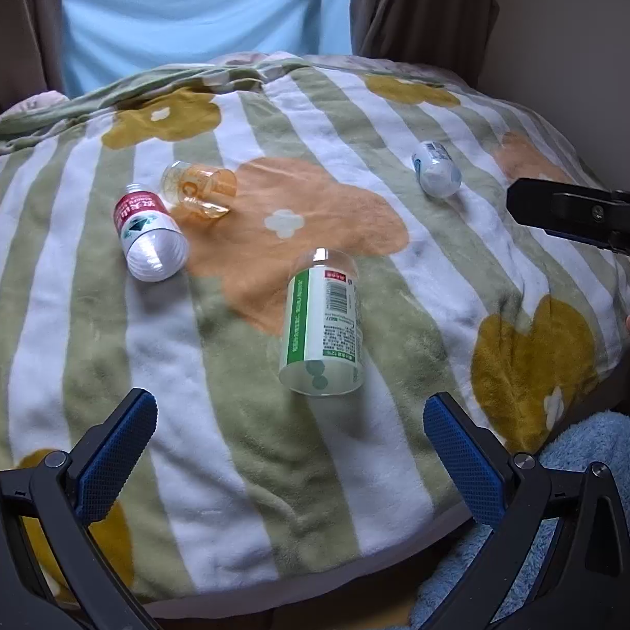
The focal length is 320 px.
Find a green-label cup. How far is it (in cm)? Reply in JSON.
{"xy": [323, 325], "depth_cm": 21.3}
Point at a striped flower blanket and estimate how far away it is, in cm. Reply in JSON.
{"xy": [48, 348], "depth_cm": 24.5}
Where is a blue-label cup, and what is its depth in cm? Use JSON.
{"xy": [436, 169], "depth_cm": 36.0}
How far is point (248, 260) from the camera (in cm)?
32.5
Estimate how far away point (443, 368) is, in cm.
25.6
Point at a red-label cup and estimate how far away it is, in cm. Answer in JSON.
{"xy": [146, 237], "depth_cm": 25.8}
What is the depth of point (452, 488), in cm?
20.2
